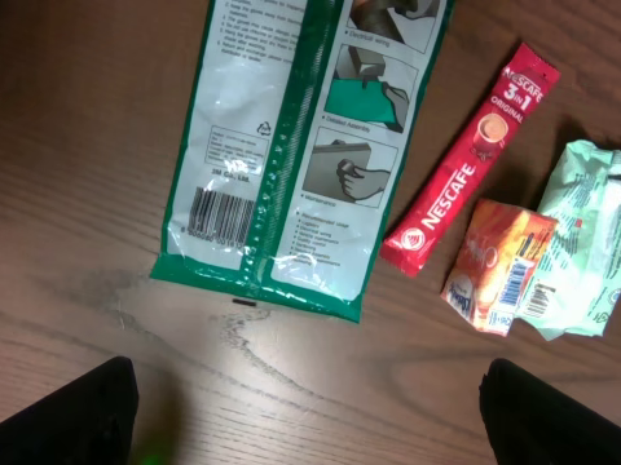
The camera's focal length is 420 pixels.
What distance is pixel (435, 51) from the camera at? Use cm.

24.8

I need the actual distance from pixel (435, 51) to pixel (422, 385), not the on-screen one. Use cm.

22.9

If I drew a straight line from pixel (493, 353) to pixel (167, 304), how long would it be? Use cm.

23.5

Pixel (360, 412) and pixel (127, 208): distance? Use cm.

21.9

how about pixel (360, 412), is it farther than 70 cm from the camera
(Y/N)

N

Work out how far pixel (157, 408) is from the camera's viewpoint. Use cm.

29.9

Which of pixel (493, 353) and pixel (127, 208) is the camera farther from?

pixel (493, 353)

